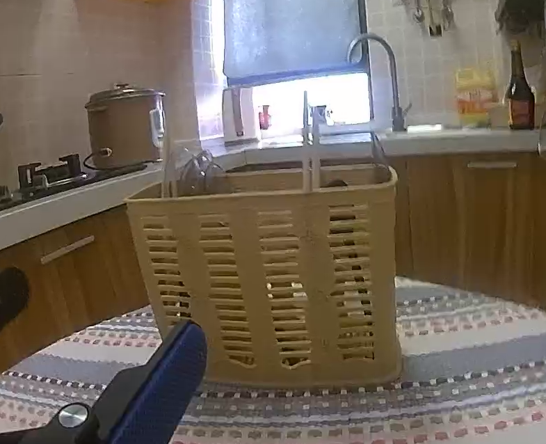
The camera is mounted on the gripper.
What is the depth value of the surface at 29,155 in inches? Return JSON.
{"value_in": 49.4}
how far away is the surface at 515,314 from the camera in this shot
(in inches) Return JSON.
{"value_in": 13.2}
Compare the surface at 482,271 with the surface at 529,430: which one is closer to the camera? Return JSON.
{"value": "surface at 529,430"}
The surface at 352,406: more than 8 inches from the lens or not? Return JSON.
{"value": true}
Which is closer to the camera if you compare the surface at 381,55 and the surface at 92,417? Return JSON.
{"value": "surface at 92,417"}
